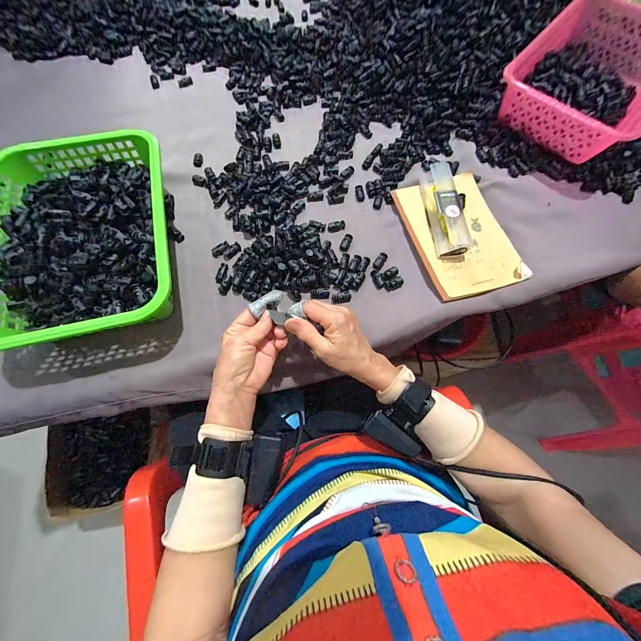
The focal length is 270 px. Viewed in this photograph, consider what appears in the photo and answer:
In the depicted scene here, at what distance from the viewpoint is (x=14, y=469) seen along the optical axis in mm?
778

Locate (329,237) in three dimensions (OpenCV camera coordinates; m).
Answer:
(0.014, -0.132, 0.435)

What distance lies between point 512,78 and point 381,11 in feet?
1.123

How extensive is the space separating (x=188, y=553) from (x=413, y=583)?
193 mm

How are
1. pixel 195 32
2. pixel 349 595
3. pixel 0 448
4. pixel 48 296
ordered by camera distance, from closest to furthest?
pixel 349 595 < pixel 48 296 < pixel 195 32 < pixel 0 448

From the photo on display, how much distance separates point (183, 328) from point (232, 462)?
19.2 cm

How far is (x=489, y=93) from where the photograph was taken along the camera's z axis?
492 mm

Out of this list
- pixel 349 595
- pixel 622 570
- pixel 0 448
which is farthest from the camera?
pixel 0 448

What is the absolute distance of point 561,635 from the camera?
151mm

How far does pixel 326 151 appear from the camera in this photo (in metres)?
0.490

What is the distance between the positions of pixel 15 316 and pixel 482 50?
0.819m

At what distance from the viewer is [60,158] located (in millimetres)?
398

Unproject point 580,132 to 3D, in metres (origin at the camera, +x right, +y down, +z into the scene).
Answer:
(0.395, -0.285, 0.417)

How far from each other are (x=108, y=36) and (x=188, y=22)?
16.8 cm

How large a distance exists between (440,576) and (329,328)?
0.743ft

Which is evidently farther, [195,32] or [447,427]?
[195,32]

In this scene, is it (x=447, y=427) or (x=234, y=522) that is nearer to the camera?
(x=234, y=522)

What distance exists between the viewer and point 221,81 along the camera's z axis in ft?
1.791

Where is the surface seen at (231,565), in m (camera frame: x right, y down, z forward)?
(-0.089, 0.244, 0.274)

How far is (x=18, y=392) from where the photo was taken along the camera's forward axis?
0.348 metres

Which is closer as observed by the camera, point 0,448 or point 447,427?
point 447,427

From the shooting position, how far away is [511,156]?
0.467 metres

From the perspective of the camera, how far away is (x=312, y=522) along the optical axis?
0.862 feet
